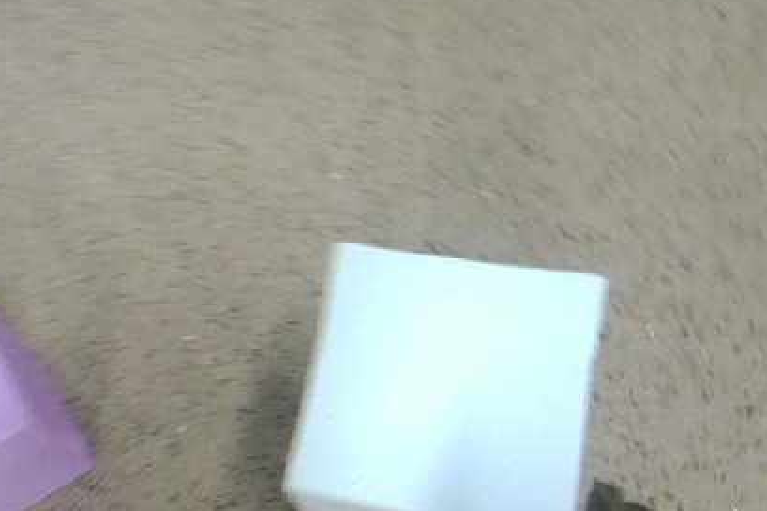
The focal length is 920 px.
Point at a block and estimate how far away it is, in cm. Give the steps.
Position in the image: (438, 451)
Edges: (302, 403), (582, 440)
Apparent size = √((582 - 302)² + (440 - 403)²) = 282 px
True size ≈ 5.8 cm
Depth = focal length × true size / apparent size = 920 × 5.8 / 282 = 18.9 cm
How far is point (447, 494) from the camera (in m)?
0.190
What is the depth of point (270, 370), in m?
0.335
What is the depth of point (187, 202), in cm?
36.5
